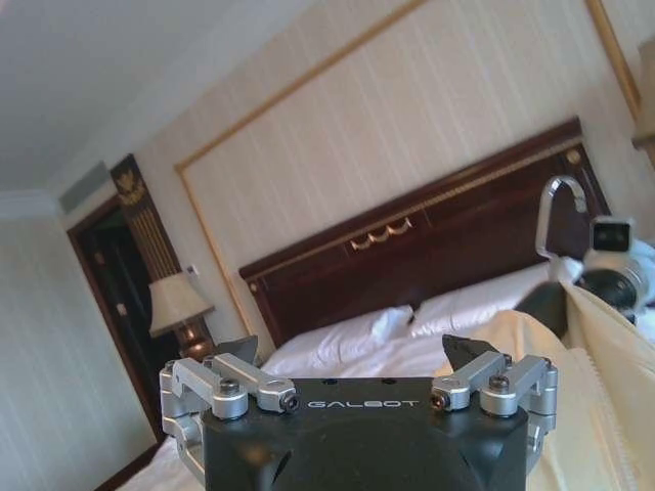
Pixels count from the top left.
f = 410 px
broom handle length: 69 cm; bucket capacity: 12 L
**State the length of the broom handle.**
The broom handle is 69 cm long.

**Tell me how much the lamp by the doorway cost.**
Can't tell from the photo.

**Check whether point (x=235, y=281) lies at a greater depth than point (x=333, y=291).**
Yes

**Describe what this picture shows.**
A tilted view from a robot's wrist shows its gripper in front of a bed with white pillows and a dark wooden headboard, with a lamp by a dark doorway and some pale yellow fabric on the right.

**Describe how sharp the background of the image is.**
Somewhat soft and blurry.

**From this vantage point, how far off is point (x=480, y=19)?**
About 5.7 feet

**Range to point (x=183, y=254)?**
About 9.4 feet

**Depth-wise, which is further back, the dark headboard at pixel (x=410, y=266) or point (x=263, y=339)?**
Point (x=263, y=339)

